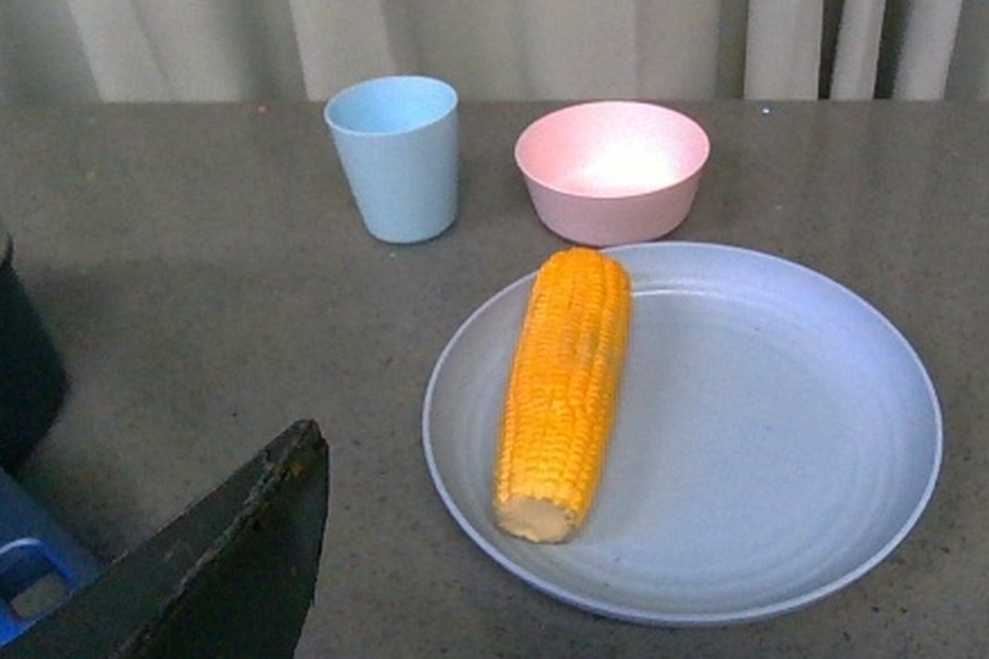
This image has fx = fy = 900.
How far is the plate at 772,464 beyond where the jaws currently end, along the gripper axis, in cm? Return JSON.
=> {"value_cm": 21.5}
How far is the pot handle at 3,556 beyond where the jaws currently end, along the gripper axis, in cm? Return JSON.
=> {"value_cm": 10.3}
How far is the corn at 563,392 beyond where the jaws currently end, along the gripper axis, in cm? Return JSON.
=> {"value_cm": 21.6}
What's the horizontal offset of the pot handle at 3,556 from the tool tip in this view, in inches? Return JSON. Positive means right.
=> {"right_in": -7.5}
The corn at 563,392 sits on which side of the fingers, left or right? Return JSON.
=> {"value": "left"}
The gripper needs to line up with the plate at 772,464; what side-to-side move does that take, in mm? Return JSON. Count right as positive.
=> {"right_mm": 58}
